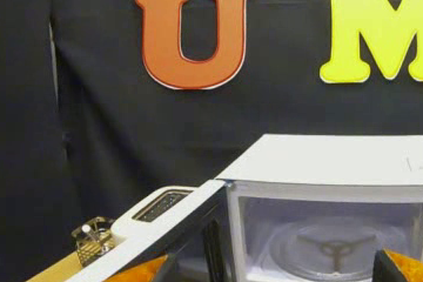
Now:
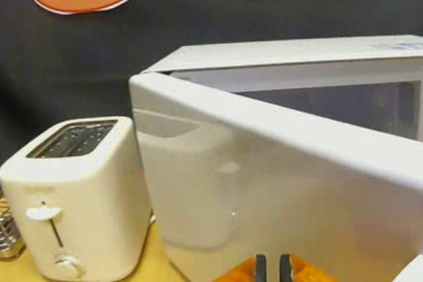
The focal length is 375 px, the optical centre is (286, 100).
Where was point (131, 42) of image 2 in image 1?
[231, 119]
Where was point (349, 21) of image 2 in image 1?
[421, 111]
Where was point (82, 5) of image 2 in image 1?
[189, 83]
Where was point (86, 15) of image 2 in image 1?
[193, 92]
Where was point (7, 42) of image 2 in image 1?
[125, 106]
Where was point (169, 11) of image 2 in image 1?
[262, 94]
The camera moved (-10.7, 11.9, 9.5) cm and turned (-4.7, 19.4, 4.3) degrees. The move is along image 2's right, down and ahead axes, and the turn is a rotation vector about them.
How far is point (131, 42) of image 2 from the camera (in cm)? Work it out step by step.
Same point in image 1: (231, 119)
Lens distortion: too large to triangulate
Depth by eye ≈ 64.1 cm
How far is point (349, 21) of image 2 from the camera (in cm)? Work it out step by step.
Same point in image 1: (421, 111)
Lens distortion: too large to triangulate
Depth by eye ≈ 71.9 cm
